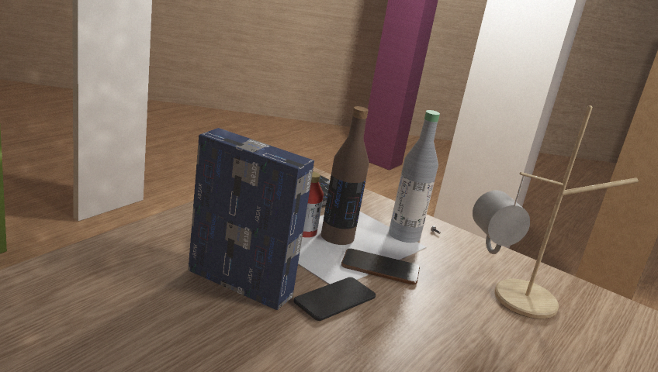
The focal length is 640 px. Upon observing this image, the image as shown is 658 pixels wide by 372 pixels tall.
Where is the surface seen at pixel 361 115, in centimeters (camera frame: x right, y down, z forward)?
(6.6, -14.5, 129.6)

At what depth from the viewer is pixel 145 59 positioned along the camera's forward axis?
2.624m

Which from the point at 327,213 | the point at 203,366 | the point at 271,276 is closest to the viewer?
the point at 203,366

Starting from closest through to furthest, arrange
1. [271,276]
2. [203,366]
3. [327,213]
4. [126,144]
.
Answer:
[203,366] → [271,276] → [327,213] → [126,144]

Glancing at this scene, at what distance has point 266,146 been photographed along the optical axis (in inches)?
43.24

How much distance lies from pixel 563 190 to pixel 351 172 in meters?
0.415

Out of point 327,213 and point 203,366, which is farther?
point 327,213

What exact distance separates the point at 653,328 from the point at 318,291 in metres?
0.685

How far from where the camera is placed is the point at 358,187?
4.409 feet

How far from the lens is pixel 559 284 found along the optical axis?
1.390 m

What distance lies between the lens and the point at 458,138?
2.822 m

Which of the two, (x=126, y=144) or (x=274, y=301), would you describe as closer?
(x=274, y=301)

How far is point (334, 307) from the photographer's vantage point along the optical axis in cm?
115.5

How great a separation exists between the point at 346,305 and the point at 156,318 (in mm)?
337

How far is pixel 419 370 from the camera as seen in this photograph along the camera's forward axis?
1.047 metres

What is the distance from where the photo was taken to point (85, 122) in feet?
8.178

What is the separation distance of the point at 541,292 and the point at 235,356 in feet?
2.183

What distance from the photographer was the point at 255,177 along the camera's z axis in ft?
3.511

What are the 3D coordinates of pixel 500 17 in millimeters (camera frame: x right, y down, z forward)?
(699, -686, 2583)

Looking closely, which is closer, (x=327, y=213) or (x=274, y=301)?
(x=274, y=301)

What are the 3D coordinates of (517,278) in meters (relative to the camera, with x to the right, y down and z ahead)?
(0.411, 0.202, 1.382)

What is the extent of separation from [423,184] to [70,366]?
0.794 meters

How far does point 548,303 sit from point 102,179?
6.492ft
